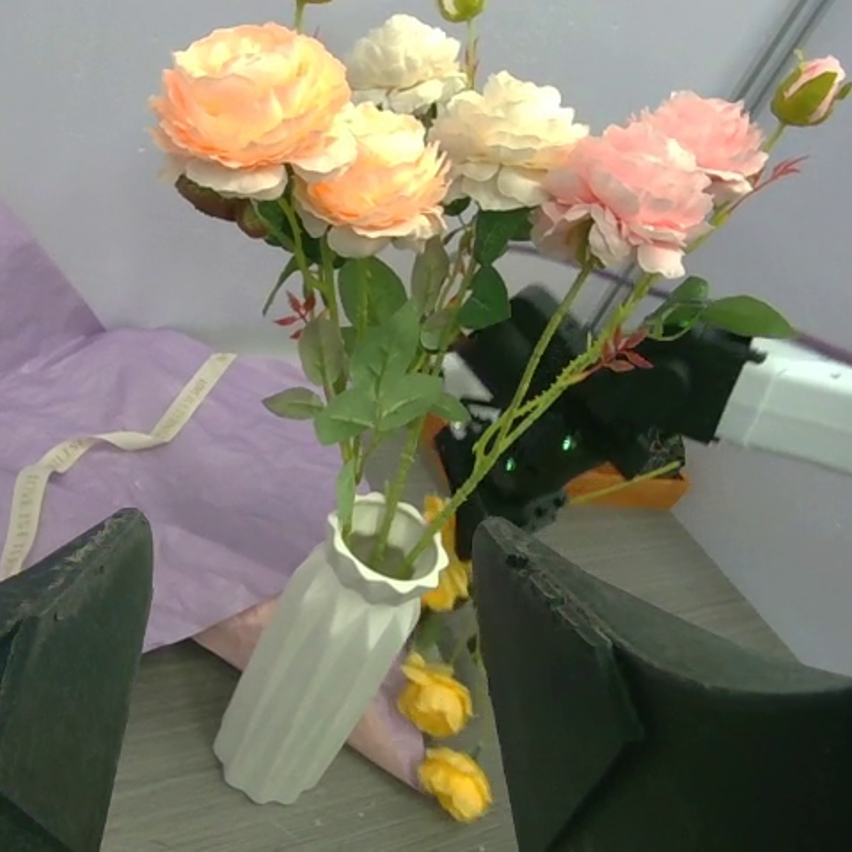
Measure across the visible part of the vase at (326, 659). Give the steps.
Actual span ≈ 7.7 cm
Opposite edges: (264, 627), (379, 687)
Apparent span = sqrt((379 - 264)^2 + (687 - 627)^2) = 130 px
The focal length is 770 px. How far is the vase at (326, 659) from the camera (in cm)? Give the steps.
Depth = focal length * actual span / apparent span = 770 * 7.7 / 130 = 45.6 cm
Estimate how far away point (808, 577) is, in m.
0.854
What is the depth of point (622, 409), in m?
0.426
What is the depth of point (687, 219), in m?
0.328
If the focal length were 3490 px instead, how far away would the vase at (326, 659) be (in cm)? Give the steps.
Depth = focal length * actual span / apparent span = 3490 * 7.7 / 130 = 206.7 cm
